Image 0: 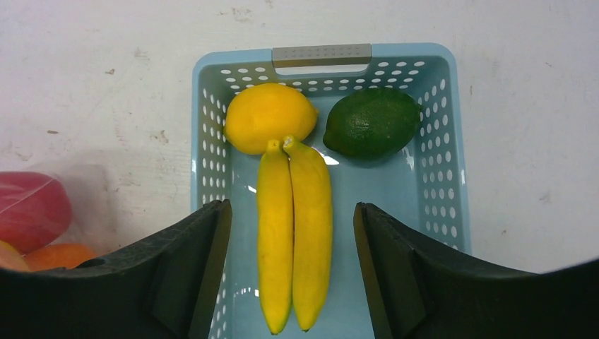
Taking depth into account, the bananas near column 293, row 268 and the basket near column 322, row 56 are 7 in apart.
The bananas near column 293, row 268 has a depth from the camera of 11 in.
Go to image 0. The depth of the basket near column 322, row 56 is 10 in.
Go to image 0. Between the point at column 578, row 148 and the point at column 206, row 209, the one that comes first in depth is the point at column 206, row 209.
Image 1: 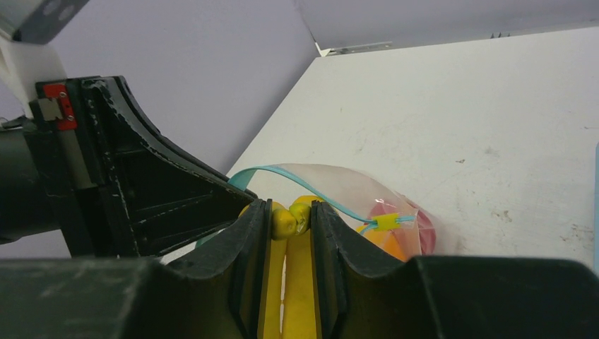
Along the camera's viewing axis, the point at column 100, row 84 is 6 in out.
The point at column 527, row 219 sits 13 in from the camera.
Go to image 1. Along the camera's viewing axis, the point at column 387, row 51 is 26 in out.
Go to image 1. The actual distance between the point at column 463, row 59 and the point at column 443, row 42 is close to 5 in.
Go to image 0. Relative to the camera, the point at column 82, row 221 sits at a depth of 13 in.
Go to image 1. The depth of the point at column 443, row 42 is 25 in.
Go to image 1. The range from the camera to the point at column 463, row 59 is 21 in.
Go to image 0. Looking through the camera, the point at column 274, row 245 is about 11 in away.
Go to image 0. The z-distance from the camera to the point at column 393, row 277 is 4 in.
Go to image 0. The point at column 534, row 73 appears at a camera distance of 12 in.
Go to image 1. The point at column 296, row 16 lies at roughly 31 in from the camera.
